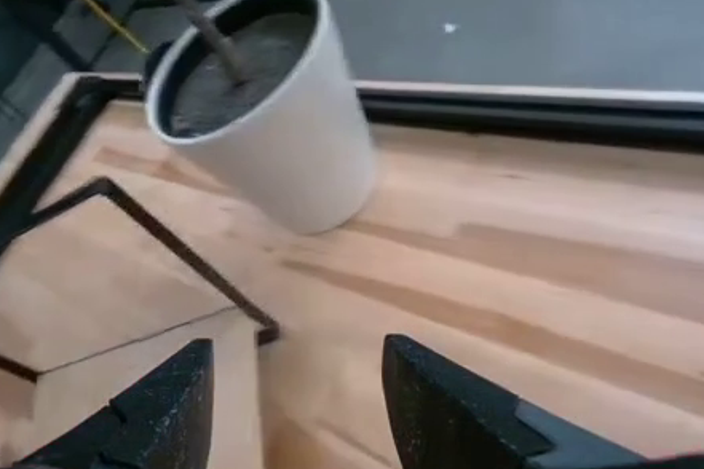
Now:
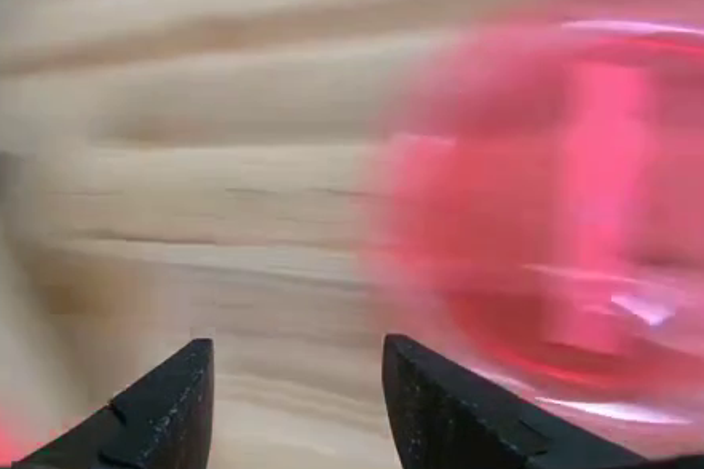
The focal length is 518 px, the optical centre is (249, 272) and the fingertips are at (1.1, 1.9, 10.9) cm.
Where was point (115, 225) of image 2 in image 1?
[342, 423]
